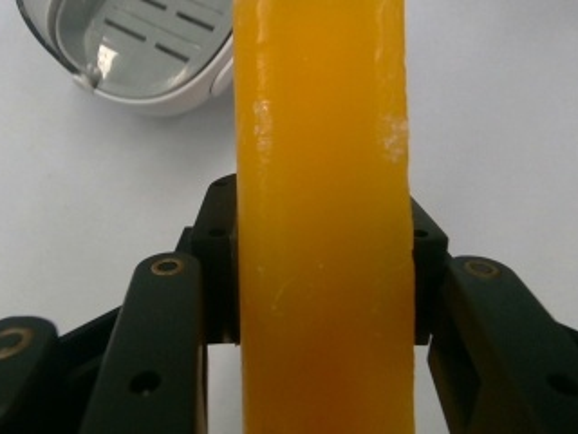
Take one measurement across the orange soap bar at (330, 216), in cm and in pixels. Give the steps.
Actual size ≈ 3.3 cm
Endpoints: (240, 218), (411, 215)
Size in the image = √((411 - 240)² + (218 - 215)²) = 171 px
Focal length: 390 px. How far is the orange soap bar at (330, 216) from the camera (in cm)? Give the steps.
Distance from the camera = focal length · actual size / size in the image = 390 · 3.3 / 171 = 7.5 cm
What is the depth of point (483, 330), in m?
0.060
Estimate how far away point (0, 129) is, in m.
0.196
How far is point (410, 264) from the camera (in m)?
0.074
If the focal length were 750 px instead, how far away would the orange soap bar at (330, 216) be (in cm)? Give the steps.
Distance from the camera = focal length · actual size / size in the image = 750 · 3.3 / 171 = 14.5 cm
